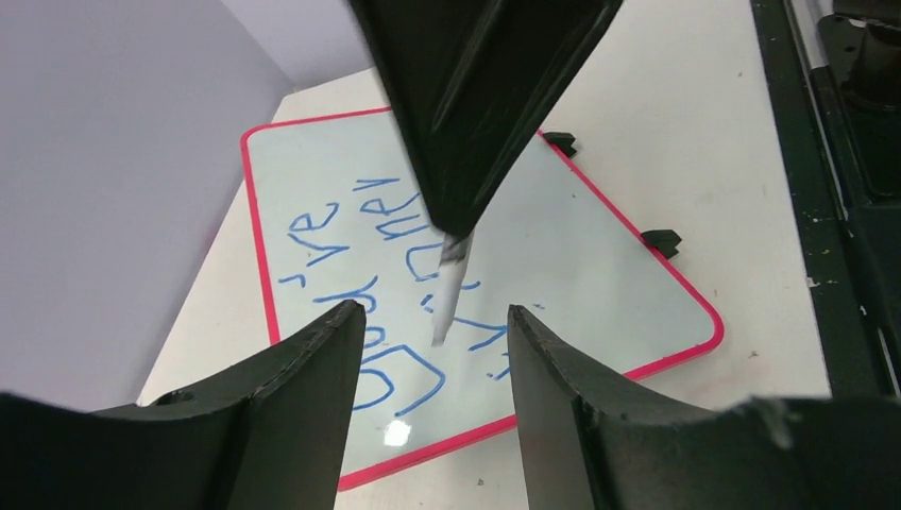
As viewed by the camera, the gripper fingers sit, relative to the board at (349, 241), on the right.
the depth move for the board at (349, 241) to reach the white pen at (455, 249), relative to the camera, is closer
